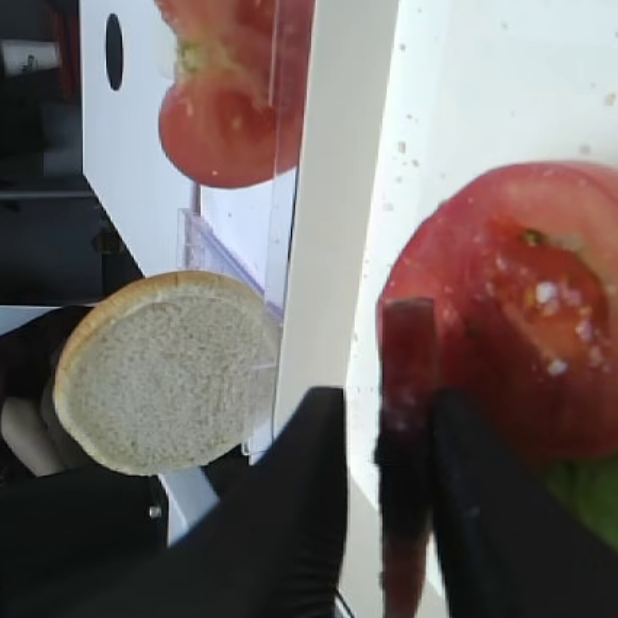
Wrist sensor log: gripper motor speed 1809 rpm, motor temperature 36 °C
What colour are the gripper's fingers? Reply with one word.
Black
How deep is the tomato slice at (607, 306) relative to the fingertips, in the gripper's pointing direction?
Roughly 1.1 cm.
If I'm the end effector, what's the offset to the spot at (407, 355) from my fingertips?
0.3 cm to the right, 1.9 cm up and 0.3 cm back, gripper frame.
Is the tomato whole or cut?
The tomato is cut, with its inside showing.
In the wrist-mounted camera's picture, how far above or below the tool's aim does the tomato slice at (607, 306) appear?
Approximately 2.0 cm up.
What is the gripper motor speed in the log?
1809 rpm
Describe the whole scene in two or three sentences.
A robot gripper is holding a thin reddish-brown item over a white surface scattered with crumbs. Pieces of sliced tomato are in view, one with a bit of green beneath it, and half a bread bun lies with its pale side showing. Clear plastic edges and a dark background are also visible.
